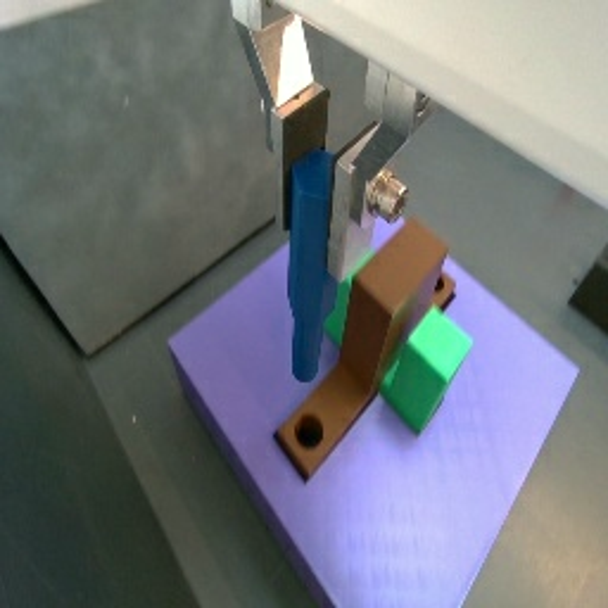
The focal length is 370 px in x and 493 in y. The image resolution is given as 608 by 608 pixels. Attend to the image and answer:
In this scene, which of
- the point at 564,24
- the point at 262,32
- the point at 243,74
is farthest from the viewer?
the point at 243,74

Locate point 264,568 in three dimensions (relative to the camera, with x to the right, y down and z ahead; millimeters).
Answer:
(-23, 140, 262)

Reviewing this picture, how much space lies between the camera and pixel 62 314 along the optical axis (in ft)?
1.055

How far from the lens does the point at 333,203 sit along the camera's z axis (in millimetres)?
124

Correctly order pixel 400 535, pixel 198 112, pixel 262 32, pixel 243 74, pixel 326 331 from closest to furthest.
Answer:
pixel 262 32, pixel 400 535, pixel 326 331, pixel 198 112, pixel 243 74

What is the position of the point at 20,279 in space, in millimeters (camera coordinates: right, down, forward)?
(-234, -18, 312)

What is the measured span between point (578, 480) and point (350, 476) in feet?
0.674

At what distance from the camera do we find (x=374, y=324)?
222 millimetres

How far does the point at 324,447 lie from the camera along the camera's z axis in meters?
0.242

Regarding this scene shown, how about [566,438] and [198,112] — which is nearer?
[566,438]

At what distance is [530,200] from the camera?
1.564ft

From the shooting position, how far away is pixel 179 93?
0.367 metres

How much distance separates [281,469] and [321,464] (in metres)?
0.027

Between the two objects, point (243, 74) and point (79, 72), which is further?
point (243, 74)

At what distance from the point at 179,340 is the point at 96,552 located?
0.124 meters

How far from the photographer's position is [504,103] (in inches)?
2.42

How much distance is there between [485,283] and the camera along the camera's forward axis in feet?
1.324

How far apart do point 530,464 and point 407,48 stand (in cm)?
25.5

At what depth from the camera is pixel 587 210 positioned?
0.472 meters

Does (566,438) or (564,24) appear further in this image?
(566,438)

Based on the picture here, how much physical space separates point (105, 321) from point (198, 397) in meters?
0.125

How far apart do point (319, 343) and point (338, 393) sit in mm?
77

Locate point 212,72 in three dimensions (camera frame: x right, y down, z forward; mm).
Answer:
(-88, -183, 385)
